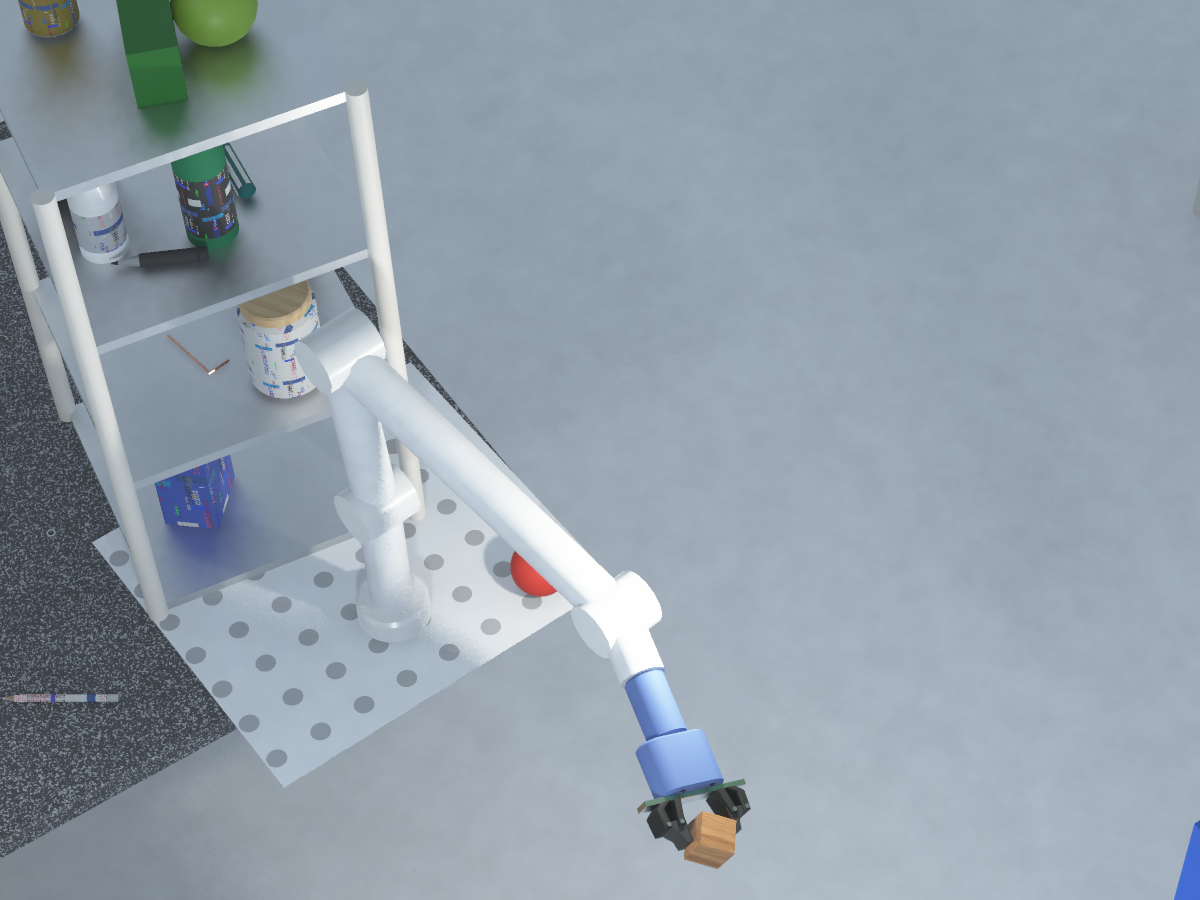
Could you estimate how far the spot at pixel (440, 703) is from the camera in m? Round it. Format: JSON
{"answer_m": 3.6}

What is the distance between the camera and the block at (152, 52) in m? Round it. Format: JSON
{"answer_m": 2.5}

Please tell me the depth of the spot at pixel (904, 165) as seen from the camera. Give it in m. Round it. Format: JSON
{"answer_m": 4.2}

